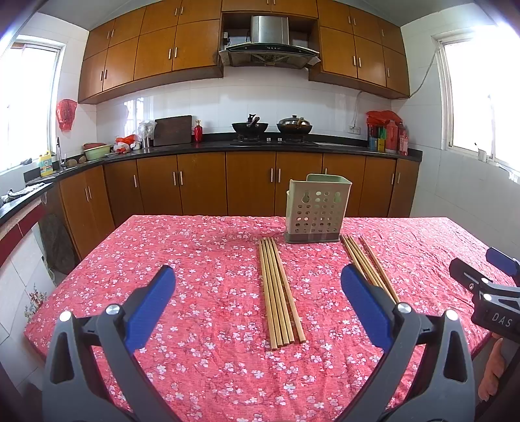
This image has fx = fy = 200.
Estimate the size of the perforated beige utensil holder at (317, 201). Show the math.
Actual span ≈ 15.7 cm
Edges: (316, 242), (320, 174)
Span in pixels = √((320 − 316)² + (242 − 174)²) = 68 px
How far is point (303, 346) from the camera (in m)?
0.206
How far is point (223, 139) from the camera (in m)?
1.917
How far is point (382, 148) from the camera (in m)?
1.801
